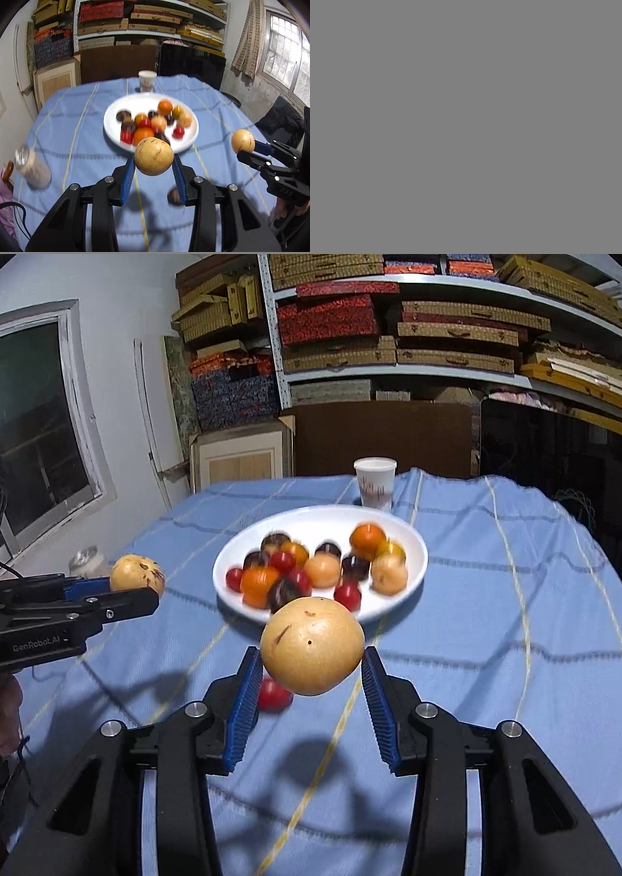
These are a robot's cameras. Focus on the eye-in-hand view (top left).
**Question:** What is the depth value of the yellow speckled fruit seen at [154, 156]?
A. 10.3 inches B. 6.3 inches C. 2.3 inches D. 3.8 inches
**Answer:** D.

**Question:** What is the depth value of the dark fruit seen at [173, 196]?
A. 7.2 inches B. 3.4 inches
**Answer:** A.

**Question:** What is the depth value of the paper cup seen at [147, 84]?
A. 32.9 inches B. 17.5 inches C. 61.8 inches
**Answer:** B.

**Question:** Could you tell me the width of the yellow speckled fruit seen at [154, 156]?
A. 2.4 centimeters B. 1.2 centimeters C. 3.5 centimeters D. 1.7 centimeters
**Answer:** C.

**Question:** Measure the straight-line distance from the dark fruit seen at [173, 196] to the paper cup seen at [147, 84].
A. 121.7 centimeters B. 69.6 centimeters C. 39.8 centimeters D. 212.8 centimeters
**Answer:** C.

